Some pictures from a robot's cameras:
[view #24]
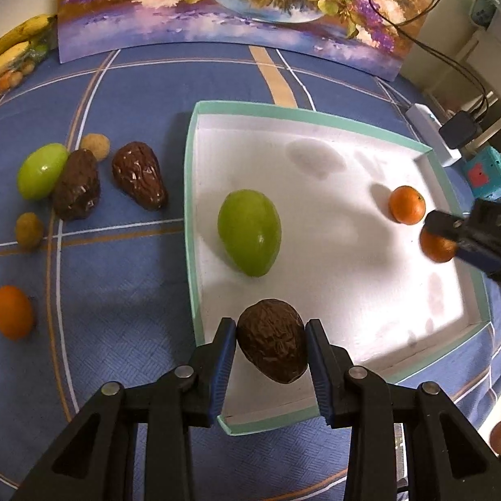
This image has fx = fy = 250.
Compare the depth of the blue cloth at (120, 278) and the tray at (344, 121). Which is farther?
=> tray
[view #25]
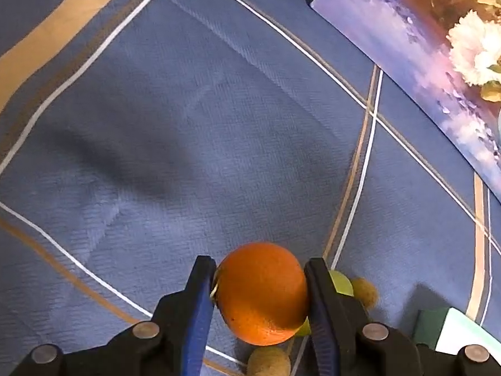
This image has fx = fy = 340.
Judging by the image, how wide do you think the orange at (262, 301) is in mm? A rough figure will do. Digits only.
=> 30
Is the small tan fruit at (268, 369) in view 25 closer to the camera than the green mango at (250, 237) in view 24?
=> No
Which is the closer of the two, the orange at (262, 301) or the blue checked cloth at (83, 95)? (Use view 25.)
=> orange
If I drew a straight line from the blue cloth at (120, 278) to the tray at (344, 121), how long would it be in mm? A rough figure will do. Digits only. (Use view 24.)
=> 238
